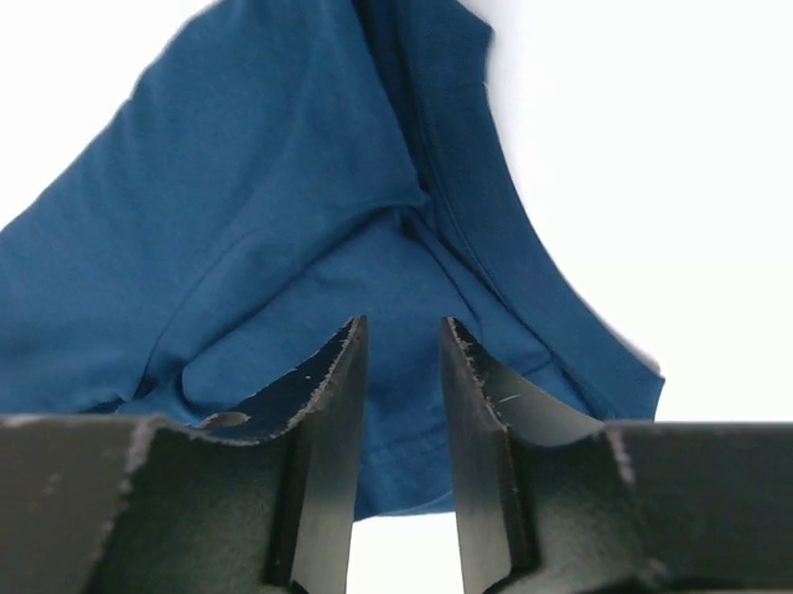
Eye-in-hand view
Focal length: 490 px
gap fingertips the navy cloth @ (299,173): 7.4 centimetres
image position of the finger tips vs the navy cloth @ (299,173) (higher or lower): lower
